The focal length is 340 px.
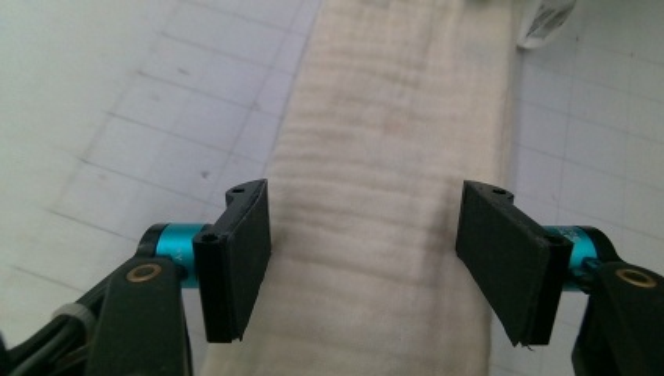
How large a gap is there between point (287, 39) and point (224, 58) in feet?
0.09

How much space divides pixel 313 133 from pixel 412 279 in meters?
0.06

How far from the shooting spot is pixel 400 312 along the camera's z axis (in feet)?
0.31

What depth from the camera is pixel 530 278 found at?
0.07 metres

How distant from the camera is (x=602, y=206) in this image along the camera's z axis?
129 mm

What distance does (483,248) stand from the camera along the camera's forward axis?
0.08 m

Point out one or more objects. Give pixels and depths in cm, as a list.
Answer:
- cloth [392, 118]: 11.6 cm

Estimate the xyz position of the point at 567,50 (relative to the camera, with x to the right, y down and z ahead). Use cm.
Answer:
(10.6, -6.2, 15.1)

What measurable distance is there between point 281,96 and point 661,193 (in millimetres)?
154

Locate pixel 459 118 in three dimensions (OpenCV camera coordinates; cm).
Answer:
(4.8, -2.7, 12.9)

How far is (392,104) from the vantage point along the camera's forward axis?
0.12 m

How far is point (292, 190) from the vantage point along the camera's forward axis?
0.360ft

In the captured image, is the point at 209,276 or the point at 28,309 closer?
the point at 209,276

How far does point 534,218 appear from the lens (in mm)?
125

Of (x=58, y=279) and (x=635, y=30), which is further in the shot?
(x=635, y=30)

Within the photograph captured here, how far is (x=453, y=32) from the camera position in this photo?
140 millimetres

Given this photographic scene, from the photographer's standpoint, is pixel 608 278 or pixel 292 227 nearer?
pixel 608 278

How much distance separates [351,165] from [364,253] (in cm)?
2.7
